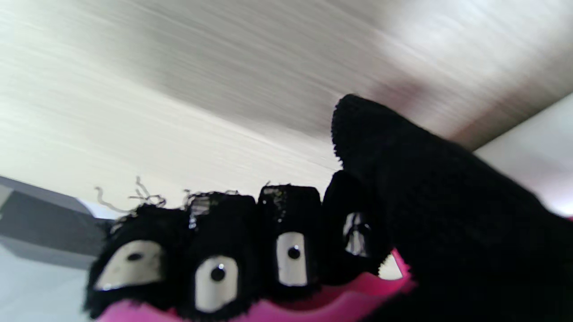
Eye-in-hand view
Is the surface at (106, 101) nearer to the point the photo was taken from than the surface at (398, 166)?
1. No 2. Yes
Answer: 1
Is the surface at (160, 98) nearer to the point the photo was taken from than the surface at (65, 211)?
1. Yes 2. No
Answer: 1
Is the surface at (24, 160) nearer to the point the photo was taken from than the surface at (54, 110)?
1. Yes 2. No
Answer: 2
I want to know how far the surface at (114, 136) is from the camera.
1. 0.296m 2. 0.157m 3. 0.557m
Answer: 2
How far would I have to move to get from the surface at (24, 160) to the surface at (114, 136) in a straight line?
1. 0.077m 2. 0.456m 3. 0.139m 4. 0.252m
Answer: 3
What's the 3D distance the surface at (160, 98) to the surface at (65, 211)?
1. 3.523m 2. 0.404m 3. 0.832m 4. 1.712m
Answer: 2
Compute the norm of the vector from the surface at (54, 110) to the surface at (106, 101).
1. 0.046m 2. 0.023m 3. 0.006m 4. 0.012m
Answer: 1
